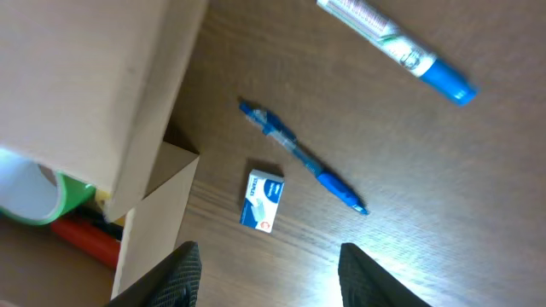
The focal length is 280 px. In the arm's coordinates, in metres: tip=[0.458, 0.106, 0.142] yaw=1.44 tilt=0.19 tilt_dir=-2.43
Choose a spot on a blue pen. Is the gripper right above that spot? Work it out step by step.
Blue pen: at (268, 122)
Spot straight below the gripper: (296, 142)
Offset right in the picture ≈ -0.023 m
Offset up in the picture ≈ 0.017 m
Picture right, in the arm's axes = (cos(yaw), sin(yaw)) = (cos(1.44), sin(1.44)) = (0.130, 0.991)
Picture up, in the arm's axes = (-sin(yaw), cos(yaw)) = (-0.991, 0.130)
Move = offset right × picture right + offset up × picture up = -0.023 × (0.130, 0.991) + 0.017 × (-0.991, 0.130) = (-0.020, -0.021) m
New position = tip + move = (0.458, 0.106) + (-0.020, -0.021) = (0.438, 0.085) m
Distance to move = √((-0.020)² + (-0.021)²) = 0.029 m
Lined up (within 0.02 m)? 0.029 ≥ 0.02, so no
